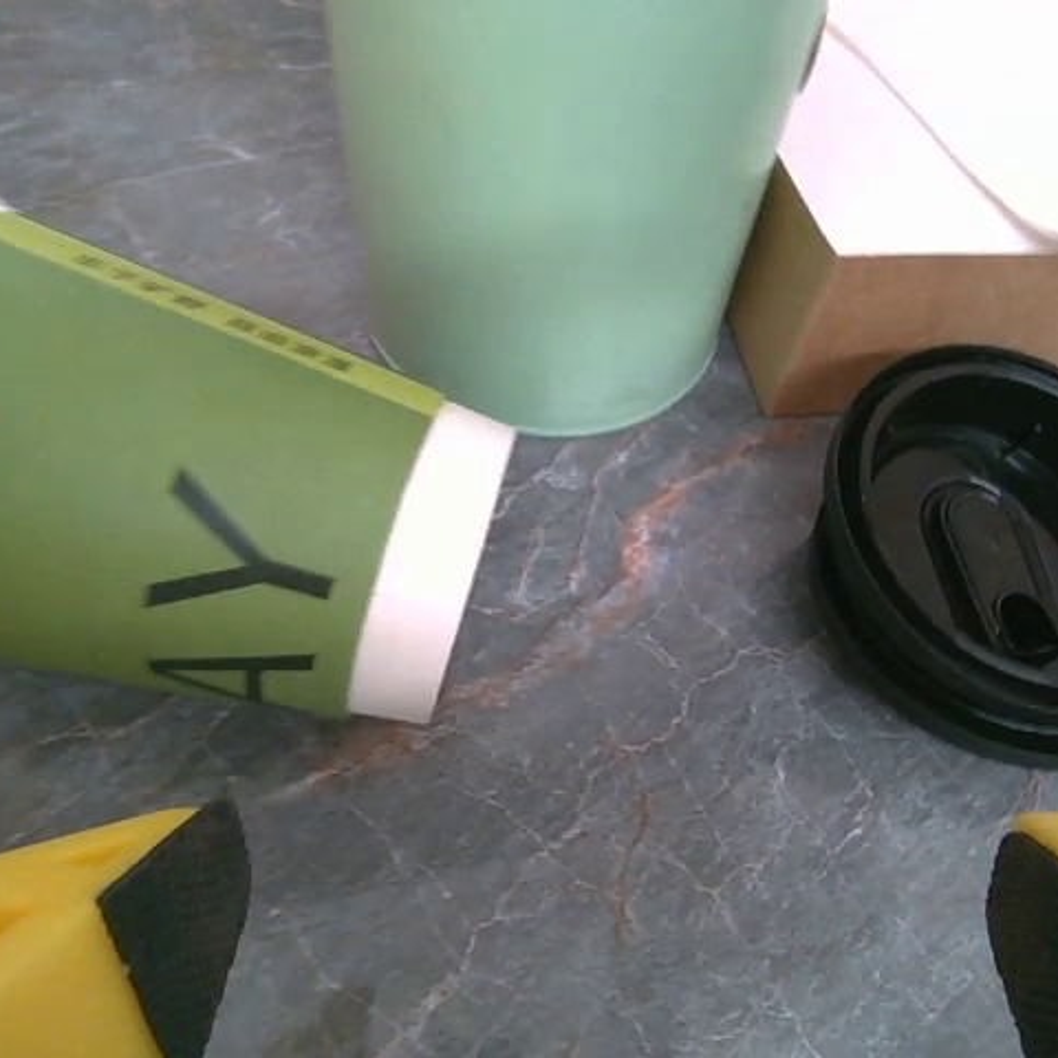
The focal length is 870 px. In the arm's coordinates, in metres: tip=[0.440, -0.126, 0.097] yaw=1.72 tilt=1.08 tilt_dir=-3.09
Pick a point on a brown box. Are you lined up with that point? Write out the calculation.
Brown box: at (818, 314)
Going straight down, the gripper lands at: (545, 975)
Error right in the image ~ 0.059 m
Error up in the image ~ 0.144 m
Image right, in the arm's axes = (cos(yaw), sin(yaw)) = (cos(1.72), sin(1.72)) = (-0.149, 0.989)
Image up, in the arm's axes = (-sin(yaw), cos(yaw)) = (-0.989, -0.149)
Move = error right * image right + error up * image up = 0.059 * (-0.149, 0.989) + 0.144 * (-0.989, -0.149) = (-0.151, 0.037) m
Goal = tip + move = (0.440, -0.126) + (-0.151, 0.037) = (0.289, -0.089) m
Distance to move = sqrt((-0.151)**2 + 0.037**2) = 0.155 m
Lined up (within 0.02 m)? 0.155 >= 0.02, so no
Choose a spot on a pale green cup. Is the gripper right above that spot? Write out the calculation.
Pale green cup: at (558, 159)
Going straight down, the gripper lands at: (545, 975)
Error right in the image ~ -0.010 m
Error up in the image ~ 0.130 m
Image right, in the arm's axes = (cos(yaw), sin(yaw)) = (cos(1.72), sin(1.72)) = (-0.149, 0.989)
Image up, in the arm's axes = (-sin(yaw), cos(yaw)) = (-0.989, -0.149)
Move = error right * image right + error up * image up = -0.010 * (-0.149, 0.989) + 0.130 * (-0.989, -0.149) = (-0.127, -0.029) m
Goal = tip + move = (0.440, -0.126) + (-0.127, -0.029) = (0.313, -0.155) m
Distance to move = sqrt((-0.127)**2 + (-0.029)**2) = 0.130 m
Lined up (within 0.02 m)? 0.130 >= 0.02, so no
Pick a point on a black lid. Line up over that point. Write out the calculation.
Black lid: at (1015, 560)
Going straight down, the gripper lands at: (545, 975)
Error right in the image ~ 0.104 m
Error up in the image ~ 0.085 m
Image right, in the arm's axes = (cos(yaw), sin(yaw)) = (cos(1.72), sin(1.72)) = (-0.149, 0.989)
Image up, in the arm's axes = (-sin(yaw), cos(yaw)) = (-0.989, -0.149)
Move = error right * image right + error up * image up = 0.104 * (-0.149, 0.989) + 0.085 * (-0.989, -0.149) = (-0.100, 0.090) m
Goal = tip + move = (0.440, -0.126) + (-0.100, 0.090) = (0.340, -0.036) m
Distance to move = sqrt((-0.100)**2 + 0.090**2) = 0.135 m
Lined up before the move (within 0.02 m)? 0.135 >= 0.02, so no
